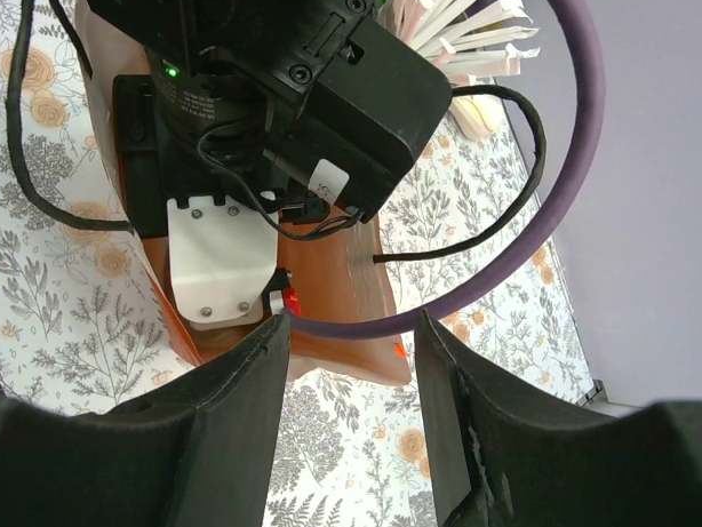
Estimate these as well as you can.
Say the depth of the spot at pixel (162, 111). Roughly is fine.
21 centimeters

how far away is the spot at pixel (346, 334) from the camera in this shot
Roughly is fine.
18 centimeters

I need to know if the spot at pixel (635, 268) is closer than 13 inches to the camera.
no

